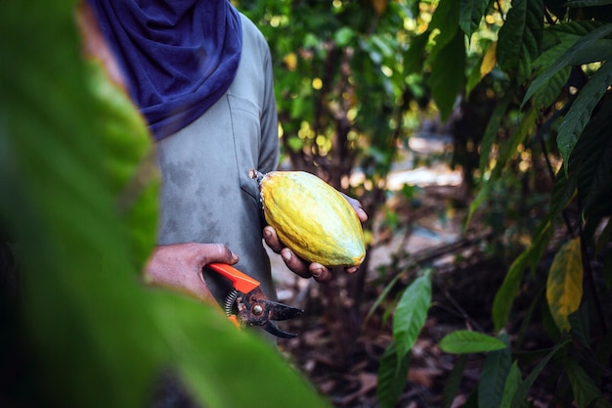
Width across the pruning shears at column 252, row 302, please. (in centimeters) 6 cm.
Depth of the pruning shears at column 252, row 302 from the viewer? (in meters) 1.30 m.
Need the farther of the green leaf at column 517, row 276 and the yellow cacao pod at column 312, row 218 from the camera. The green leaf.
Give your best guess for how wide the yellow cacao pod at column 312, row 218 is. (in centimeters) 11 cm.
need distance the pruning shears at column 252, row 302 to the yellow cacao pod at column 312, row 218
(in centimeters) 14 cm.
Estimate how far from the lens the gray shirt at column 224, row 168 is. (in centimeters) 139 cm.
